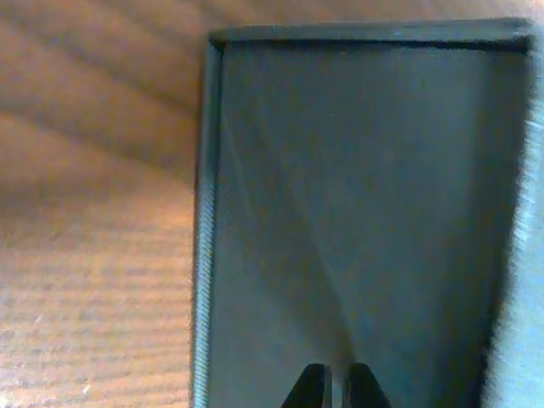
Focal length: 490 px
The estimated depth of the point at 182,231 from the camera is 130 millimeters.
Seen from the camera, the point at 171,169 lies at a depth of 124 millimeters.
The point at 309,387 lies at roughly 80 millimeters from the camera.
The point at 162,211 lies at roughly 125 millimeters from the camera.
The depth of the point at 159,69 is 117 millimeters.
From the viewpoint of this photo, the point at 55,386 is 117 millimeters away.
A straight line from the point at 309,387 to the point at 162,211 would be 63 millimeters long.
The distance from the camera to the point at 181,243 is 130 millimeters.
